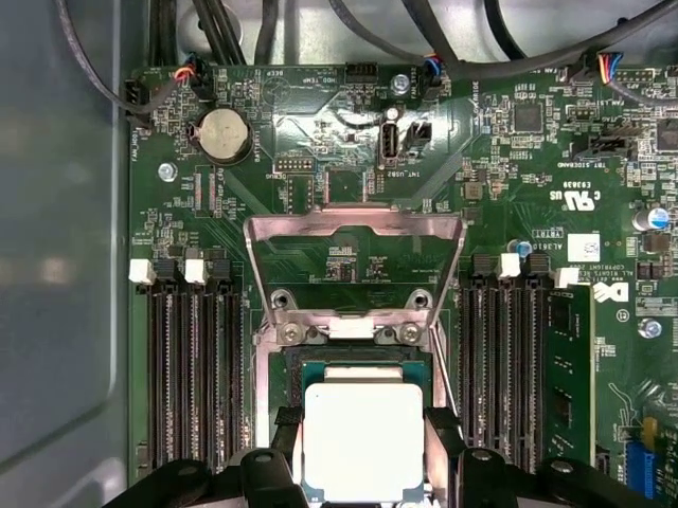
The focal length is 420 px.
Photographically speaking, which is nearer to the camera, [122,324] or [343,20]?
[343,20]

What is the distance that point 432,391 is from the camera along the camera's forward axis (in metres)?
0.166

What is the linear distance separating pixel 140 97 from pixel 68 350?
97 millimetres

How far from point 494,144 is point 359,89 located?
5.9cm

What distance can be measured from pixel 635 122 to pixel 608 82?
0.029 m

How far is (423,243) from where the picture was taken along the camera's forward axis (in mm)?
169

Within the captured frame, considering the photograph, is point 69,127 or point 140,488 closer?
point 140,488

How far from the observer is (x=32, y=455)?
0.120m

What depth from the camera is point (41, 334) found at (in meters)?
0.125

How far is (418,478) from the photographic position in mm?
147

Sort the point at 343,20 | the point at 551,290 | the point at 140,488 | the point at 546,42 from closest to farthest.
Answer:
the point at 140,488
the point at 343,20
the point at 551,290
the point at 546,42

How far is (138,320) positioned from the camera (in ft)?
0.547

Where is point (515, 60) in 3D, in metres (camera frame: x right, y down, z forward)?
(0.069, -0.077, 0.162)

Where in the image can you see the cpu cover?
(355, 220)

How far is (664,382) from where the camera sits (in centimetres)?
16.7

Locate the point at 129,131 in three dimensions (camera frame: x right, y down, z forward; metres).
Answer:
(-0.086, -0.052, 0.171)

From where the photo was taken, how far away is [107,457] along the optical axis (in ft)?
0.519

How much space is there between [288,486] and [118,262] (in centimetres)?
11.6
